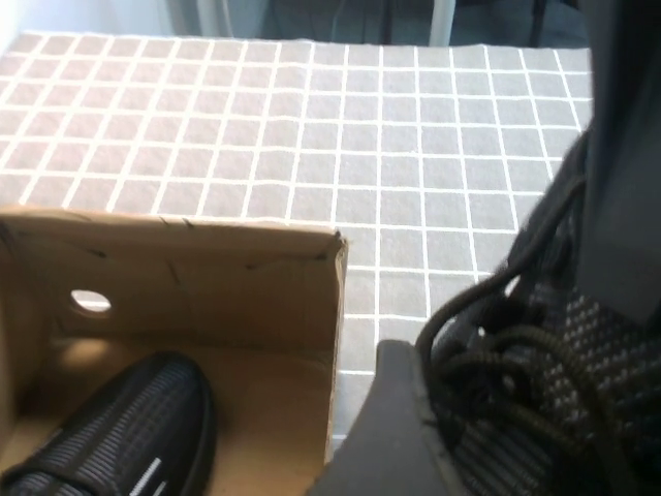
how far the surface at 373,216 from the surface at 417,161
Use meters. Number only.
0.084
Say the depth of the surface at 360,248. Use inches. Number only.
20.0
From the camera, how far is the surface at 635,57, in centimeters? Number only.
12.4
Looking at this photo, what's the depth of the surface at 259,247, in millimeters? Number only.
357
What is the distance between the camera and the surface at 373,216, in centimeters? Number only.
53.2
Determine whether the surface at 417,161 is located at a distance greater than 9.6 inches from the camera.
yes
